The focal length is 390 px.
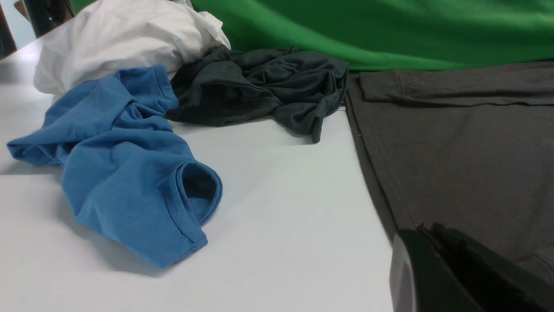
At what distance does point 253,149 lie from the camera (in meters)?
0.46

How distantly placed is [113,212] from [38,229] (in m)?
0.09

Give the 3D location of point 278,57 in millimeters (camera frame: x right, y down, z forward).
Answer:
(-1, -147, 557)

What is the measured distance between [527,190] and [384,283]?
0.20 metres

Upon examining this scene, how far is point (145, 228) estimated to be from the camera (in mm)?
315

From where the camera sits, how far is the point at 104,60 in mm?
470

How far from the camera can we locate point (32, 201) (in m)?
0.39

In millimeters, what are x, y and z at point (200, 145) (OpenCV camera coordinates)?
(-94, -19, 473)

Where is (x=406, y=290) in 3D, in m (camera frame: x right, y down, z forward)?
(0.033, 0.034, 0.103)

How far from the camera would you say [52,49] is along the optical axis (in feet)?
1.65

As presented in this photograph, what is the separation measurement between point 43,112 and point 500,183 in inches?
22.63

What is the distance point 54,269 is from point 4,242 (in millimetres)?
66

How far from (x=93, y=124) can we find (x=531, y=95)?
577mm

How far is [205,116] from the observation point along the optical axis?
50.9 centimetres

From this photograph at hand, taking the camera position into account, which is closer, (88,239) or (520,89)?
(88,239)

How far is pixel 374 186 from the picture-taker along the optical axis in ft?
1.32

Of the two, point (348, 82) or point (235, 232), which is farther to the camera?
point (348, 82)

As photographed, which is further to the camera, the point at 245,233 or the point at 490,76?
the point at 490,76

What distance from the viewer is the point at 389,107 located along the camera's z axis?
1.772 ft

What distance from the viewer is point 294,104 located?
51.3 cm

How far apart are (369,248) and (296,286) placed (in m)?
0.07

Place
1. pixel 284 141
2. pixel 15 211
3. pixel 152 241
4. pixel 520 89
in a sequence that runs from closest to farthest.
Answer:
pixel 152 241 < pixel 15 211 < pixel 284 141 < pixel 520 89

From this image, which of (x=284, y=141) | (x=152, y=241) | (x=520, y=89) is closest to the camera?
(x=152, y=241)
